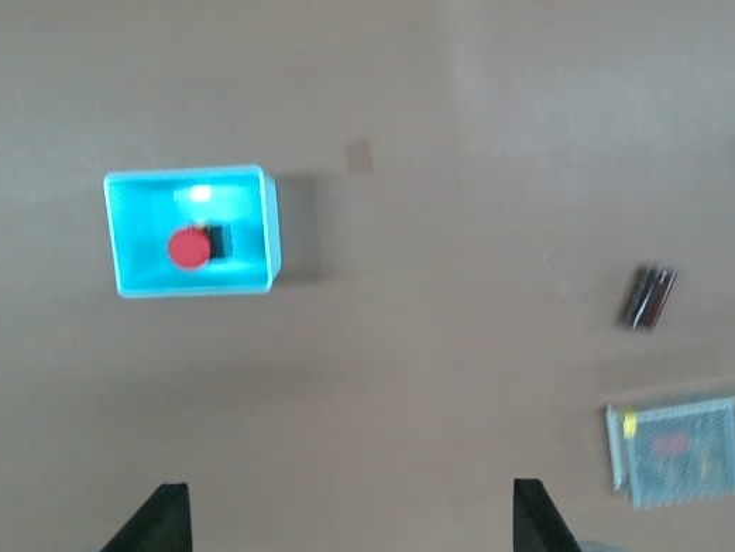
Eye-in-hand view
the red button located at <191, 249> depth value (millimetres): 496
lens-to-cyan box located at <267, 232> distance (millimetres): 497
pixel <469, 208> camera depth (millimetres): 546
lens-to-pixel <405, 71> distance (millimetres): 531
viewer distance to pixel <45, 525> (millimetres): 635
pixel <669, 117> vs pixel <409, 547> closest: pixel <669, 117>
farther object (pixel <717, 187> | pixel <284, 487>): pixel <284, 487>
